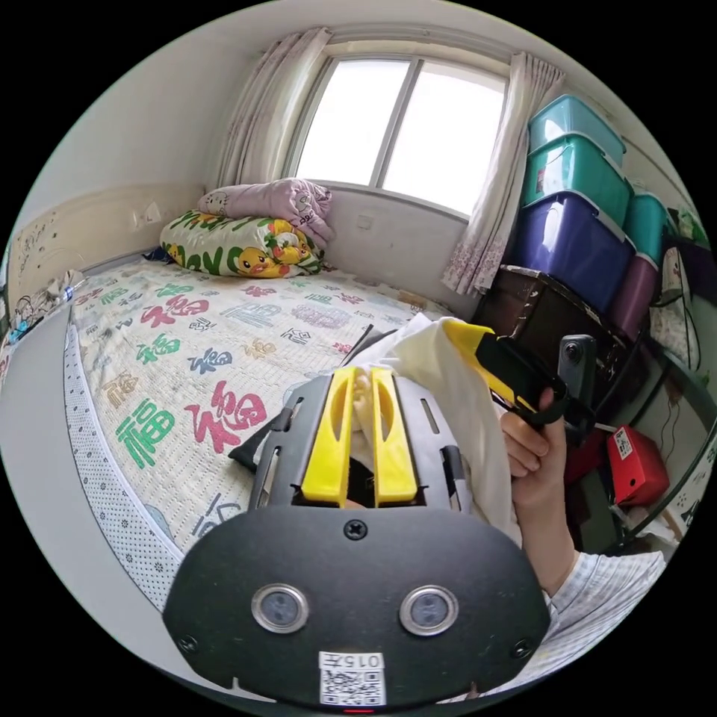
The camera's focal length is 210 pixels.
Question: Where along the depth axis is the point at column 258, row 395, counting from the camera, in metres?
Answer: Roughly 0.456 metres.

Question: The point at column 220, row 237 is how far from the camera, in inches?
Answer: Roughly 41.2 inches.

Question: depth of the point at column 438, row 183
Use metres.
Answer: Roughly 1.395 metres.

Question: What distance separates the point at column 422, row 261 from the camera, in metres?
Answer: Roughly 1.626 metres.

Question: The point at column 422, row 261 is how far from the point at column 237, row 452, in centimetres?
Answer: Roughly 183.3 centimetres.

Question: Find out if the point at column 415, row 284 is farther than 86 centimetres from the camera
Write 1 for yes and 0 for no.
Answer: 1

